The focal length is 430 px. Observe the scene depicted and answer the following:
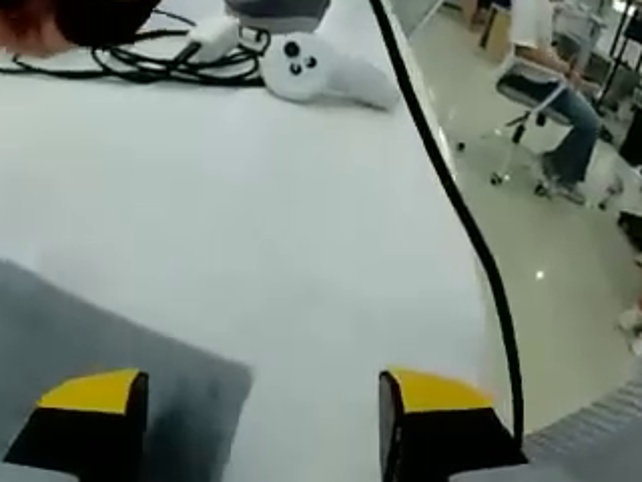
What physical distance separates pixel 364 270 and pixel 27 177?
0.20 metres

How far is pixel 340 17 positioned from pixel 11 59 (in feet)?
2.11

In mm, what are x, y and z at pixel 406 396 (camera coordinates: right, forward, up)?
(22, 102, -40)

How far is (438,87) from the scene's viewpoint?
3.44 m

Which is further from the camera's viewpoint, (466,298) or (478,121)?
(478,121)

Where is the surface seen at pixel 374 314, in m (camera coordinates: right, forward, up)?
(0.026, 0.207, -0.036)

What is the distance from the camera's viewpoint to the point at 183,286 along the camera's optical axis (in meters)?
0.19

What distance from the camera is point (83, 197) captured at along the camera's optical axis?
0.682ft

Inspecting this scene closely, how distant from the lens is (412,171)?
1.079 ft

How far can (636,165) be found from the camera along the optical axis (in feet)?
11.90

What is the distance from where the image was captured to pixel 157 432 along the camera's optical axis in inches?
5.21

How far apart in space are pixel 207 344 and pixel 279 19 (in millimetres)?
438

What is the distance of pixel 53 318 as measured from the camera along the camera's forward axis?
15.0cm

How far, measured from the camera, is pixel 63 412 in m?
0.08

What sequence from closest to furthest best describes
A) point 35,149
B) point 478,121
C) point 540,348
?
point 35,149, point 540,348, point 478,121

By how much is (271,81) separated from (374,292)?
0.779 feet

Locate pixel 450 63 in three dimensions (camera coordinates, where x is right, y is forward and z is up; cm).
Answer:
(143.6, 416.1, 186.4)

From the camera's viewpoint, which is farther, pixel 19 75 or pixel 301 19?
pixel 301 19

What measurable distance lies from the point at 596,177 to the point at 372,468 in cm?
371.0

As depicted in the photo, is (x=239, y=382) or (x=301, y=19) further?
(x=301, y=19)

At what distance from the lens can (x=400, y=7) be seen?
1.06m

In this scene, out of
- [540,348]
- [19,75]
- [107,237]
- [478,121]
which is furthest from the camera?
[478,121]

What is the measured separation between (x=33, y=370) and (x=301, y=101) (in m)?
0.32
